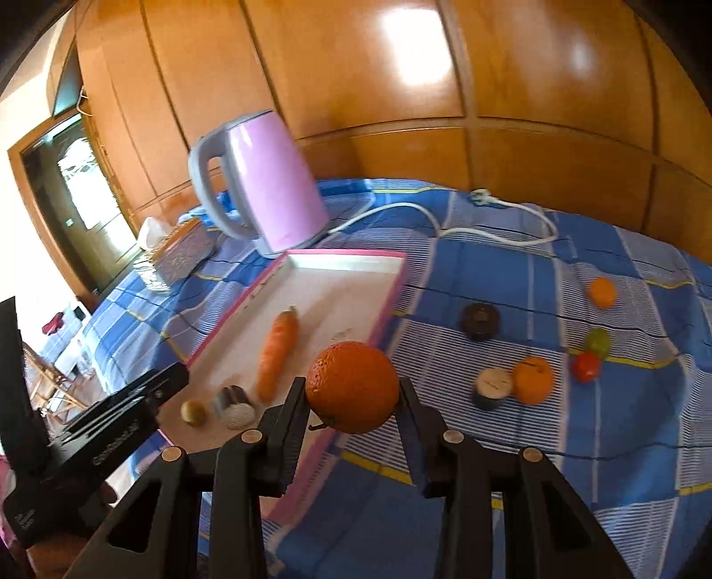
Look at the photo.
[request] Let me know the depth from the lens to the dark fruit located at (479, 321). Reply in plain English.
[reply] It's roughly 0.234 m from the lens.
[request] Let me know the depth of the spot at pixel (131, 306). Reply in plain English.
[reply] It's roughly 0.533 m from the lens.
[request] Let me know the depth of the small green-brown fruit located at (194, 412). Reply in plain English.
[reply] It's roughly 0.222 m from the lens.
